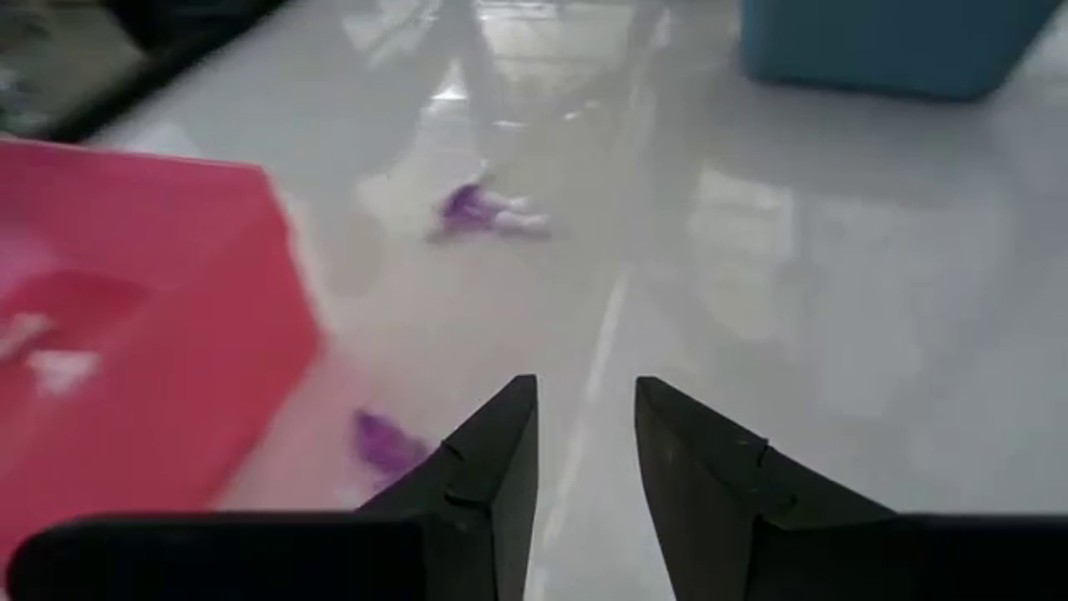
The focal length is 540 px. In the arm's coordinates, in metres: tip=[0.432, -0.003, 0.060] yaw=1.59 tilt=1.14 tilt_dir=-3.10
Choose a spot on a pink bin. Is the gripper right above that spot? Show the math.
Pink bin: pixel (146, 236)
Where the gripper would land: (589, 525)
Offset right in the image ~ -0.167 m
Offset up in the image ~ 0.104 m
Image right, in the arm's axes = (cos(yaw), sin(yaw)) = (cos(1.59), sin(1.59)) = (-0.019, 1.000)
Image up, in the arm's axes = (-sin(yaw), cos(yaw)) = (-1.000, -0.019)
Move = offset right * image right + offset up * image up = -0.167 * (-0.019, 1.000) + 0.104 * (-1.000, -0.019) = (-0.101, -0.169) m
Goal = tip + move = (0.432, -0.003) + (-0.101, -0.169) = (0.331, -0.172) m
Distance to move = sqrt((-0.101)**2 + (-0.169)**2) = 0.197 m
Lined up (within 0.02 m)? 0.197 >= 0.02, so no
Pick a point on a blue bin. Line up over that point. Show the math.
Blue bin: pixel (937, 49)
Where the gripper would land: (589, 525)
Offset right in the image ~ 0.182 m
Offset up in the image ~ 0.207 m
Image right, in the arm's axes = (cos(yaw), sin(yaw)) = (cos(1.59), sin(1.59)) = (-0.019, 1.000)
Image up, in the arm's axes = (-sin(yaw), cos(yaw)) = (-1.000, -0.019)
Move = offset right * image right + offset up * image up = 0.182 * (-0.019, 1.000) + 0.207 * (-1.000, -0.019) = (-0.210, 0.178) m
Goal = tip + move = (0.432, -0.003) + (-0.210, 0.178) = (0.222, 0.175) m
Distance to move = sqrt((-0.210)**2 + 0.178**2) = 0.275 m
Already lined up (within 0.02 m)? 0.275 >= 0.02, so no
